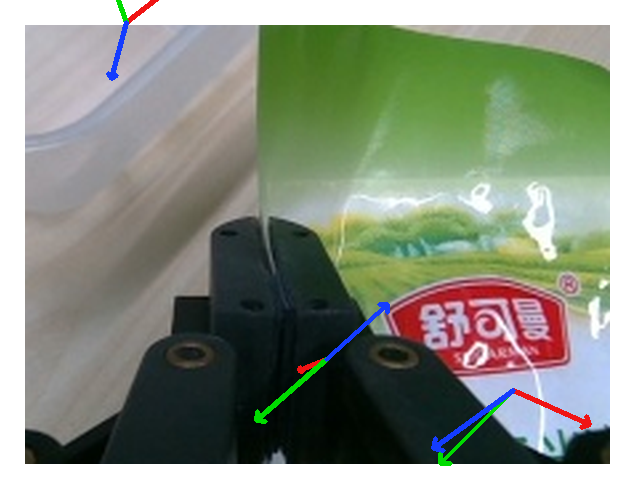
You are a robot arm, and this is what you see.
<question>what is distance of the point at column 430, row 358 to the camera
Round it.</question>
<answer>Looks like 0.08 m.</answer>
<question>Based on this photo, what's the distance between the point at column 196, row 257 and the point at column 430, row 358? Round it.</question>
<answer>That's roughly 0.10 m.</answer>
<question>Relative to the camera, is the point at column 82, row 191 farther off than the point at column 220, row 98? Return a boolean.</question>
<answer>false</answer>
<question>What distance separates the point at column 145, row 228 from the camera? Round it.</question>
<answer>The camera is 0.17 m from the point at column 145, row 228.</answer>
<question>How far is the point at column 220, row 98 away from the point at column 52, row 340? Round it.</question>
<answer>About 0.10 m apart.</answer>
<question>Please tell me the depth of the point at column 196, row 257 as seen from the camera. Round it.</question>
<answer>I'd estimate 0.17 m.</answer>
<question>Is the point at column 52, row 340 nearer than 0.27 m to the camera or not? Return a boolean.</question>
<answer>true</answer>
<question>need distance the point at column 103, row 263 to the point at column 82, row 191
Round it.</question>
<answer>The distance is about 0.02 m.</answer>
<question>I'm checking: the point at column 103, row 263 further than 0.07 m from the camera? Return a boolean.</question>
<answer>true</answer>
